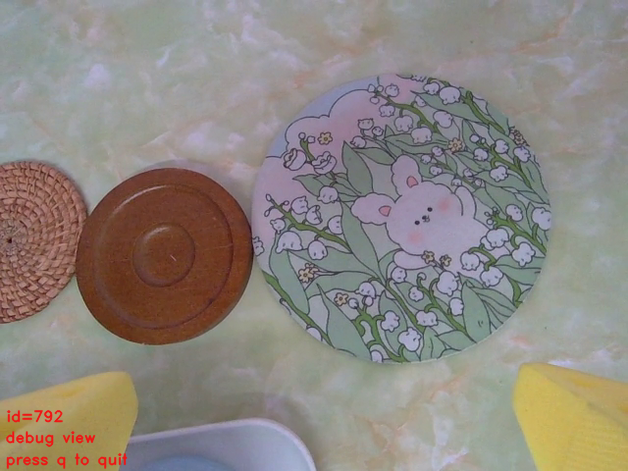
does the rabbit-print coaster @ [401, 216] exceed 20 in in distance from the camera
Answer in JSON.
{"result": false}
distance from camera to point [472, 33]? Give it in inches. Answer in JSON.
{"result_in": 10.0}
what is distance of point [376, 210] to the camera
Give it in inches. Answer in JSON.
{"result_in": 9.2}
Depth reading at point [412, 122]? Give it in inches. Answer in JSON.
{"result_in": 9.6}
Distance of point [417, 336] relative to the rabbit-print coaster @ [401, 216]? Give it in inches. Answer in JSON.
{"result_in": 2.8}
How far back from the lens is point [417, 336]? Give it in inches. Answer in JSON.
{"result_in": 8.5}
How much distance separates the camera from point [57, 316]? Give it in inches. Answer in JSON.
{"result_in": 9.4}
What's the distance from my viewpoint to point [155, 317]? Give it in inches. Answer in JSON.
{"result_in": 8.9}
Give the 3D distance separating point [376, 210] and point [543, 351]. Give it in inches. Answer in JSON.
{"result_in": 4.8}
